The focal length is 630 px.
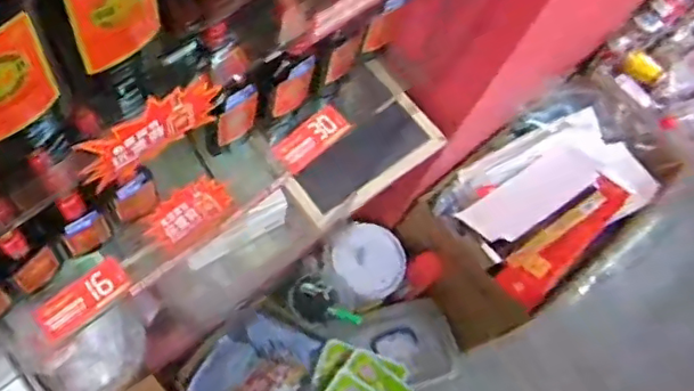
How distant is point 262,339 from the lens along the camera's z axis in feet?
4.09

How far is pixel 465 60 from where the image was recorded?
36.86 inches

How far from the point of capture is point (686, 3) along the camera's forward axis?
160.0 cm

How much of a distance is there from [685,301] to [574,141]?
0.41 meters

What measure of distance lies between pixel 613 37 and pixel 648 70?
105mm

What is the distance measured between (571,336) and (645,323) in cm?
16.0

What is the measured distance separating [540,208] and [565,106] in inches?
9.58

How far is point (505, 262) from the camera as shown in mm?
1343

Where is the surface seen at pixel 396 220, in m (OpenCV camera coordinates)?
(0.100, 0.052, 1.423)

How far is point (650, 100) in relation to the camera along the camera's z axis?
1.51 m

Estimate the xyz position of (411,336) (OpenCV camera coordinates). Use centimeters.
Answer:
(13.9, 31.9, 151.1)

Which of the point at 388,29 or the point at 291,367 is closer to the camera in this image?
the point at 388,29

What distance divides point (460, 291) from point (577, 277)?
0.32 meters

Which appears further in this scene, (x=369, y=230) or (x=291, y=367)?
(x=369, y=230)

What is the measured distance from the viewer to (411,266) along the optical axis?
148.2 centimetres

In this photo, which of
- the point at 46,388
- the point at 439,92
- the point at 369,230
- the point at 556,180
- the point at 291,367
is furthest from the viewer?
the point at 556,180

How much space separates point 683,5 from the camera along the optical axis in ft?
5.24

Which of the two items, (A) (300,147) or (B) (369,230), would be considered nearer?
(A) (300,147)

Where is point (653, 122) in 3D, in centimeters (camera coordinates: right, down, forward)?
(64.8, -16.2, 148.3)

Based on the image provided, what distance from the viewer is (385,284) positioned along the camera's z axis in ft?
4.75

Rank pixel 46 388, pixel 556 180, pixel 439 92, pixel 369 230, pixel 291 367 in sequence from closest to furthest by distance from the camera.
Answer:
pixel 46 388
pixel 439 92
pixel 291 367
pixel 369 230
pixel 556 180

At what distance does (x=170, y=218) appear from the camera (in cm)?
83.4

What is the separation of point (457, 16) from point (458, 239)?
60.0cm
